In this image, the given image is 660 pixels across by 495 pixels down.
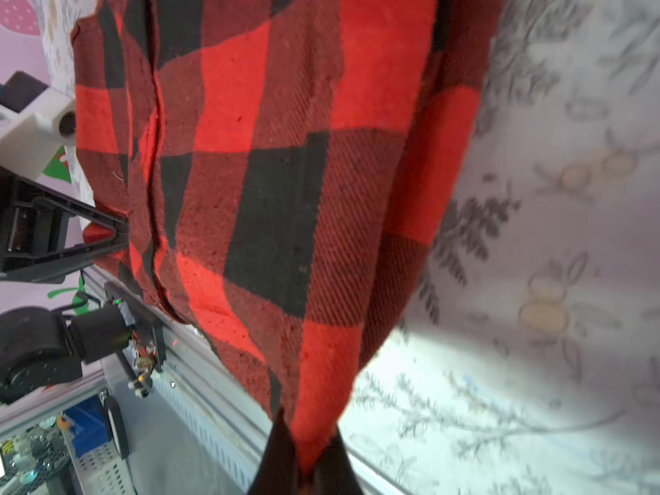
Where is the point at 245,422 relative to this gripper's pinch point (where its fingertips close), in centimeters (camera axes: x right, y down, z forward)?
(-6.7, 9.7, 15.0)

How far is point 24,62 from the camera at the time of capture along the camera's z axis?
449 mm

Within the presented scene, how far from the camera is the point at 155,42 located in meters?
0.141

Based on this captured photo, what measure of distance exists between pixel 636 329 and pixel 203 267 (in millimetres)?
144

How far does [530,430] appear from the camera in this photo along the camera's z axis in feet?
0.365

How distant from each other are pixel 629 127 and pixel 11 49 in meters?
0.790

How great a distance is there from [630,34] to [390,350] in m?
0.127

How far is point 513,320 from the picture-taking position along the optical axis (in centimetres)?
10.7

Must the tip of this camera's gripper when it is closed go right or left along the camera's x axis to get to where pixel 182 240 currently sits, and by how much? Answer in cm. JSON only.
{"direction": "left", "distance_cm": 5.8}

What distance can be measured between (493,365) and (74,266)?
10.07 inches

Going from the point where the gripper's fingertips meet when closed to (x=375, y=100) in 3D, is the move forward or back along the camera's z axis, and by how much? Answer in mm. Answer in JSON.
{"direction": "back", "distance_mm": 33}

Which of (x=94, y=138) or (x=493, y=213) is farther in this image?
(x=94, y=138)

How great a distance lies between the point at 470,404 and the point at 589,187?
8.7 cm

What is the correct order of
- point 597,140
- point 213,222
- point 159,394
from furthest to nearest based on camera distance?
1. point 159,394
2. point 213,222
3. point 597,140

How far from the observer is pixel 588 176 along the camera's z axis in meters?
0.088

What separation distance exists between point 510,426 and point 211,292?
0.419 feet

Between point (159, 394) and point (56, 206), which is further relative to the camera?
point (159, 394)

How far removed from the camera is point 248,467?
254mm

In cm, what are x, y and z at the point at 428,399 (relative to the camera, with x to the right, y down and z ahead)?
(4.5, 6.6, 13.4)

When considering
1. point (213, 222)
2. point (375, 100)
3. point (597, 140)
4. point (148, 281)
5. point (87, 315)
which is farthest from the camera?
point (87, 315)

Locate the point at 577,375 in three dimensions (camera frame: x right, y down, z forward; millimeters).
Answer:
(81, 40, 100)

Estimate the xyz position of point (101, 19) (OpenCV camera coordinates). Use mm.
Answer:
(-163, -152, 180)

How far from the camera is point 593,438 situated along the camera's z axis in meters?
0.101

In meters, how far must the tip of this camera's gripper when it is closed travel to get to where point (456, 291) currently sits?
0.071

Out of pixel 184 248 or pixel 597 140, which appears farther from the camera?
pixel 184 248

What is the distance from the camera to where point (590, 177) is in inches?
3.44

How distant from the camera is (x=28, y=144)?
6.46 inches
